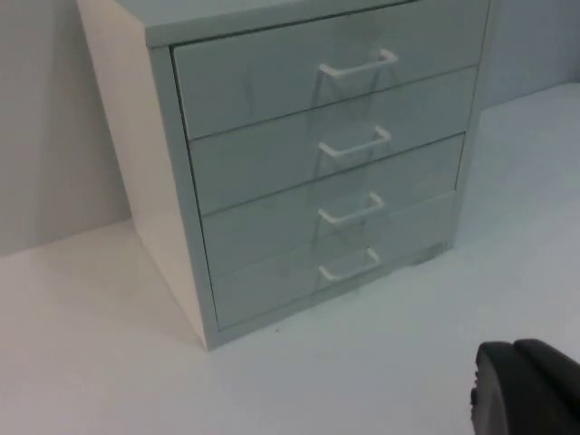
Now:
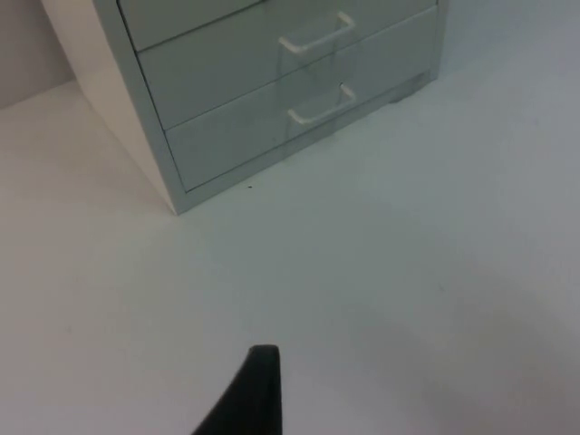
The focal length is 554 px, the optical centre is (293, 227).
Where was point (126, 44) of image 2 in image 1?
[194, 208]
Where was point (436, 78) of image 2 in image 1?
[452, 247]
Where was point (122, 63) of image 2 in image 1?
[188, 223]
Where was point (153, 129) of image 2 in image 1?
[202, 276]
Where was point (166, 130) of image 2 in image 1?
[213, 278]
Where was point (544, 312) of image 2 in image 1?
out of view
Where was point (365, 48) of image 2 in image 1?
[391, 220]
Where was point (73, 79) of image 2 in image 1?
[130, 217]
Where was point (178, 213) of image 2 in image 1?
[209, 349]
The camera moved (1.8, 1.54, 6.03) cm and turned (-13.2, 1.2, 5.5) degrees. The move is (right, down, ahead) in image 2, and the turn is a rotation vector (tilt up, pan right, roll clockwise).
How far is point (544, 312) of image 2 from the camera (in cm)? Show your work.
Match in image 1: out of view, so can't triangulate
Depth by eye ≈ 44.9 cm
